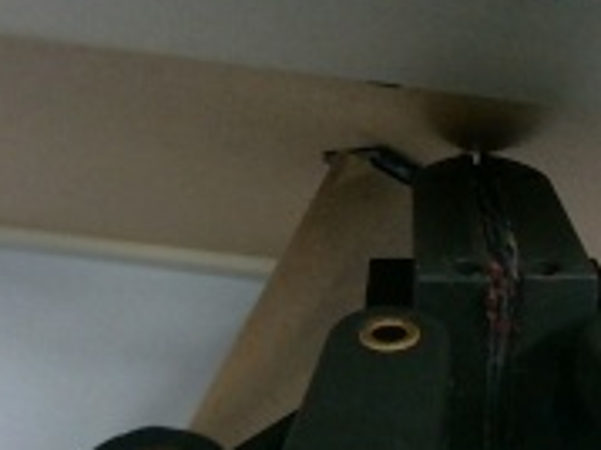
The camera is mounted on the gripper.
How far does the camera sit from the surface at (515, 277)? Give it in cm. It's roughly 7.9 cm from the lens.
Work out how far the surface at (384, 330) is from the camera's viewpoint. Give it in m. It's roughly 0.073 m from the lens.
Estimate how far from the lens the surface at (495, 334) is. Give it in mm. Looks like 80 mm.
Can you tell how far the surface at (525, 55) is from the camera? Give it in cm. Approximately 6.7 cm.
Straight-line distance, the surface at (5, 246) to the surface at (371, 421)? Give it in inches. Just about 8.7 in.
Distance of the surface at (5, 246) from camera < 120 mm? Nope
